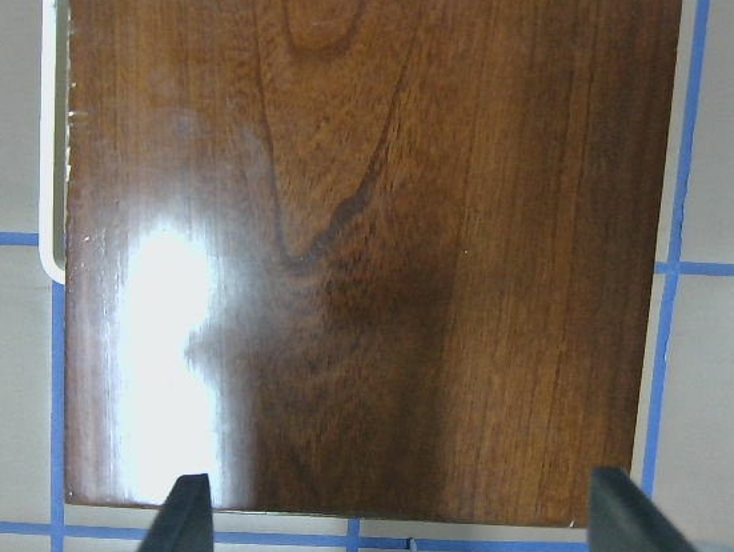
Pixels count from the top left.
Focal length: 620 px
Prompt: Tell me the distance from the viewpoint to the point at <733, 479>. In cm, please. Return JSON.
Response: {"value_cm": 52.9}

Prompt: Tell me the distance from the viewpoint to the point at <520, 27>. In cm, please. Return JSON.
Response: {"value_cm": 26.5}

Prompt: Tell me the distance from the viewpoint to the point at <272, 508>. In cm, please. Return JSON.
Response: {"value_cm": 28.5}

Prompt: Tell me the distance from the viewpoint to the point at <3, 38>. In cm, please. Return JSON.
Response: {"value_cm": 45.1}

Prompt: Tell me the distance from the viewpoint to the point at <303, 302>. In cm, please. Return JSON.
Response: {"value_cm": 27.4}

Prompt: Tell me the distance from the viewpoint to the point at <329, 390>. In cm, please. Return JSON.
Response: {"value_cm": 28.0}

